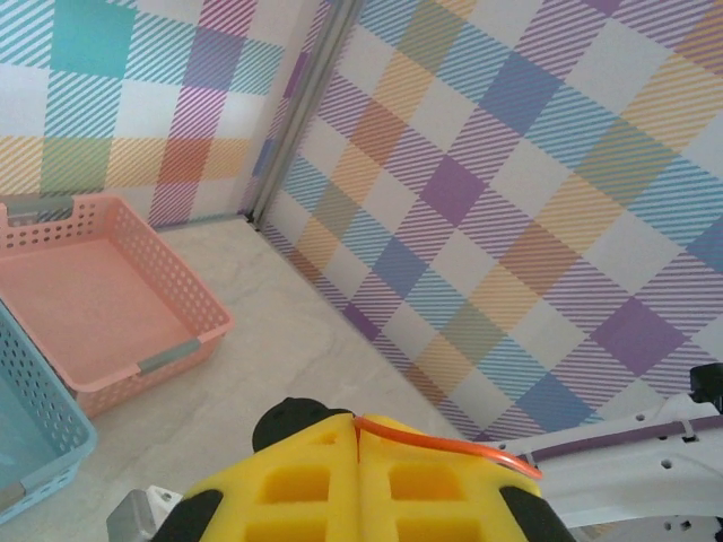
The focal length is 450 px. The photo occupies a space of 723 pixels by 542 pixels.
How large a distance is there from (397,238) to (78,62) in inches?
21.17

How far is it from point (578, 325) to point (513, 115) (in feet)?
1.092

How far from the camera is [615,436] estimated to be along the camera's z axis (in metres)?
0.294

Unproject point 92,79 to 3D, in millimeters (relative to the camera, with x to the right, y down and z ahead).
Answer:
(-329, -242, 549)

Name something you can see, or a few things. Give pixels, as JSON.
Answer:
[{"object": "single orange cable", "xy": [452, 444]}]

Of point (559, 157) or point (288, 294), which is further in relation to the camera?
point (288, 294)

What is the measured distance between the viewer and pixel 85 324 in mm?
568

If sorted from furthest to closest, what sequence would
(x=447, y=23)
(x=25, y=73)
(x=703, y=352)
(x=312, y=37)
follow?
(x=312, y=37), (x=447, y=23), (x=703, y=352), (x=25, y=73)

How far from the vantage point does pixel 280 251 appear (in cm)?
99.0

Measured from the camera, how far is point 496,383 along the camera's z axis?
2.525 ft

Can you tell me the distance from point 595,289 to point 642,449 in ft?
1.370

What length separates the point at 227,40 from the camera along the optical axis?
2.143ft

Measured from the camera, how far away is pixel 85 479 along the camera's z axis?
0.444 metres

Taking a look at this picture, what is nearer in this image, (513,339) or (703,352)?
(703,352)

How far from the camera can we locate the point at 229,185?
0.880 m

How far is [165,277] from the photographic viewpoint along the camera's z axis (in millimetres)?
641

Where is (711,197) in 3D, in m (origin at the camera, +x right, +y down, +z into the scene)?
(0.446, -0.095, 0.549)

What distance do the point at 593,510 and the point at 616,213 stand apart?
0.460 m
